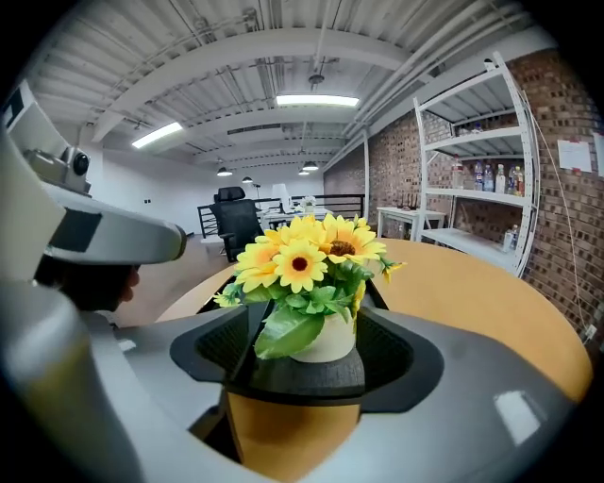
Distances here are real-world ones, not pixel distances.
distance between pixel (416, 132) and pixel (195, 132):
441.3 centimetres
proximity winner pixel (309, 325) vs pixel (273, 238):
Pixel (309, 325)
farther item, pixel (399, 120) vs pixel (344, 226):
Pixel (399, 120)
pixel (329, 339) depth (from camera):
13.1 centimetres
pixel (416, 132) distance from lens:
150.0 centimetres
estimated depth of pixel (195, 132):
240.7 centimetres
Euclidean pixel (329, 339)–pixel (344, 226):
12.1 centimetres
real distance pixel (399, 120) to pixel (309, 325):
316.9 centimetres
